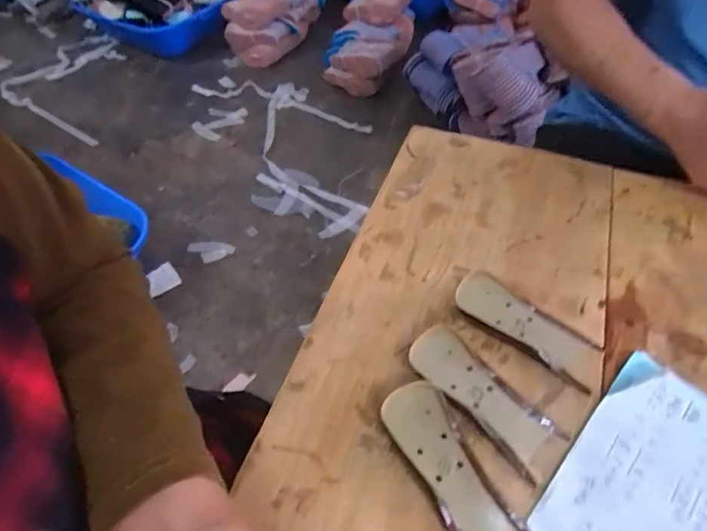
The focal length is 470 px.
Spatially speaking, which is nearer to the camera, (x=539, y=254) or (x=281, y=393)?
(x=281, y=393)

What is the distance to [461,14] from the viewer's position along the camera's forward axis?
2.085 metres

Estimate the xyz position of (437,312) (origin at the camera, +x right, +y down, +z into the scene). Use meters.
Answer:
(0.073, 0.041, 0.407)

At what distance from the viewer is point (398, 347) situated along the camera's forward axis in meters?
0.390

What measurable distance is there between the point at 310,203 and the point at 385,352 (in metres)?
1.146

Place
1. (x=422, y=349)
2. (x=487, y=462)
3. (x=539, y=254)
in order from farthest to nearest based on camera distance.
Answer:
(x=539, y=254) → (x=422, y=349) → (x=487, y=462)

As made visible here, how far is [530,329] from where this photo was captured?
15.28 inches

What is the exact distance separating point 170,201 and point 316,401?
1.338 meters

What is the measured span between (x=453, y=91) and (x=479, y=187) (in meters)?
1.230

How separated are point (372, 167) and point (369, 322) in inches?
46.82

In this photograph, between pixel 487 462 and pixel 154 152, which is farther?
pixel 154 152

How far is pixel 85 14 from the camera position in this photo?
1.998 metres

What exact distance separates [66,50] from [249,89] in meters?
0.869

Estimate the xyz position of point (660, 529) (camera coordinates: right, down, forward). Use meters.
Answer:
(0.200, 0.172, 0.308)

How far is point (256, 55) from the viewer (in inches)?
77.62

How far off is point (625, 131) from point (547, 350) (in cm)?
50.1

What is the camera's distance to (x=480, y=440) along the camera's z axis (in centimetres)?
33.6

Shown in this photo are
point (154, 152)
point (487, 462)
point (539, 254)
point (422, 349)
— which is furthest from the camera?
point (154, 152)

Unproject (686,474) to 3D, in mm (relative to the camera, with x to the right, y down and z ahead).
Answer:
(230, 144, 326)

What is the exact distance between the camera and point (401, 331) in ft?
1.306

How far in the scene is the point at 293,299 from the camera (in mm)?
1268

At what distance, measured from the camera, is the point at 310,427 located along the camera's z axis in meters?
0.351

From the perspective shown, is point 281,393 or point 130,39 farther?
point 130,39
